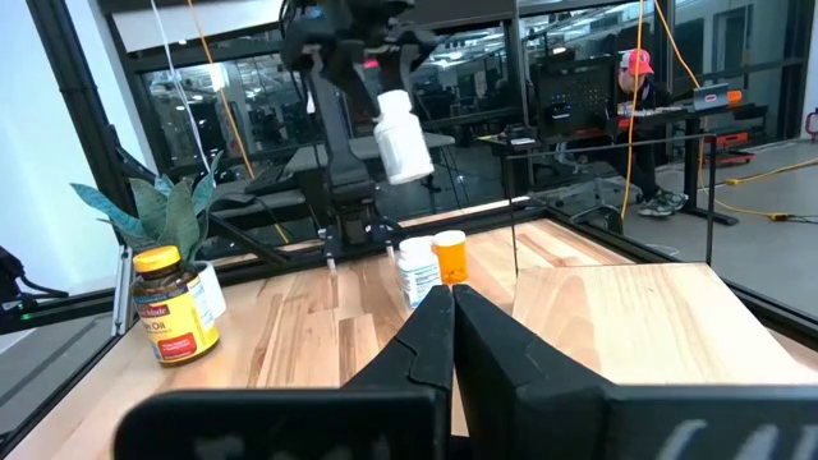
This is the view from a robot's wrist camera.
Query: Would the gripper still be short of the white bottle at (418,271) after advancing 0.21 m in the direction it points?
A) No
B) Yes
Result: B
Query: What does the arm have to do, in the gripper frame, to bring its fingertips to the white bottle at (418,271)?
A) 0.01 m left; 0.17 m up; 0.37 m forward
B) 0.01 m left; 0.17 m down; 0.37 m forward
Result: B
